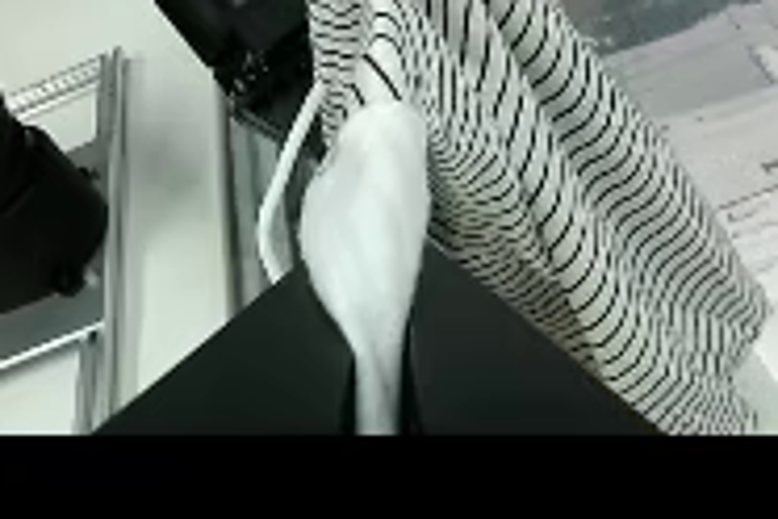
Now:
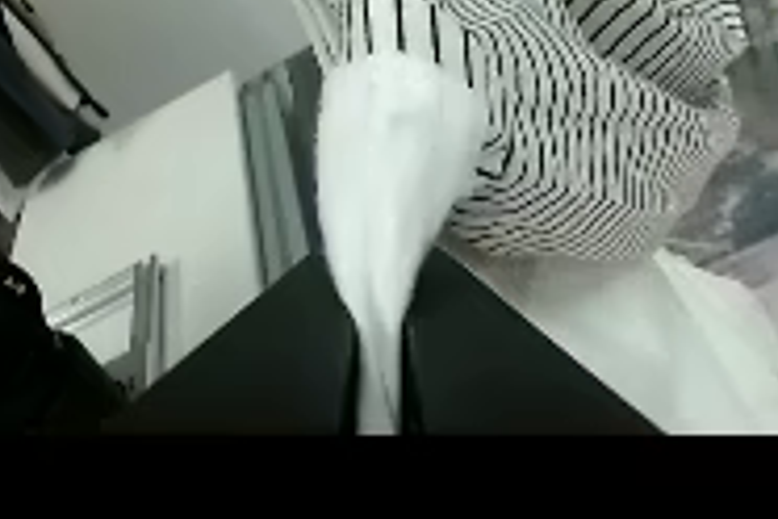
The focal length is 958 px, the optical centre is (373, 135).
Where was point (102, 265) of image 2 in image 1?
[68, 51]
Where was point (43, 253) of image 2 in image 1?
[10, 30]
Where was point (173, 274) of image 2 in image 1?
[136, 68]
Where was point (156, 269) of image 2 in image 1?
[120, 64]
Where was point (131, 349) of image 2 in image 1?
[96, 138]
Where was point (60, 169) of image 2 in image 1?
out of view
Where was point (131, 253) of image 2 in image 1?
[97, 42]
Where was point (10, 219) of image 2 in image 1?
out of view
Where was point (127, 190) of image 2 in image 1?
out of view
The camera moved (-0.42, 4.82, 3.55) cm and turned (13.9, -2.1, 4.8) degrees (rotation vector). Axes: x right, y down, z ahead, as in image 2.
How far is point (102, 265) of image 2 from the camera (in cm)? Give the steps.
Match in image 1: (68, 51)
Lens distortion: small
With the camera's turn undone = (68, 51) rotated by (-13.9, 2.1, -4.8) degrees = (107, 309)
Shift in y = 309 - 265 = 44 px
Pixels from centre = 309 - 135 = 174 px
Depth = (focal length · move down - pixels from centre · move ahead) / shift = (958 · 4.82 - 174 · 3.55) / 44 = (4617.56 - 617.7) / 44 = 3999.86 / 44 = 90.9 cm
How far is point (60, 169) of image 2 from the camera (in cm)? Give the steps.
Match in image 1: out of view, so can't triangulate
Estimated depth ≈ 117.8 cm
